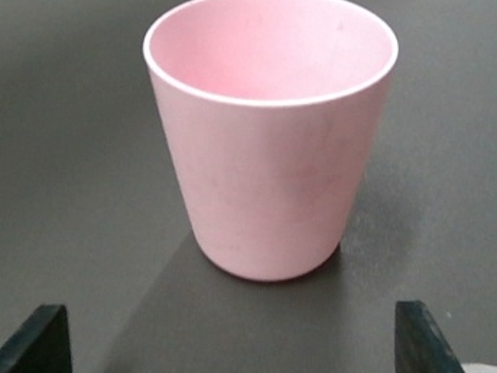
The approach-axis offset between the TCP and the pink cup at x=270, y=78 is 2.1 in.
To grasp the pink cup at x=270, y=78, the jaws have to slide right.
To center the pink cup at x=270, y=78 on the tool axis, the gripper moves 0.4 in right and 3.0 in up.
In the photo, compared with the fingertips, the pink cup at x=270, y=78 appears higher.
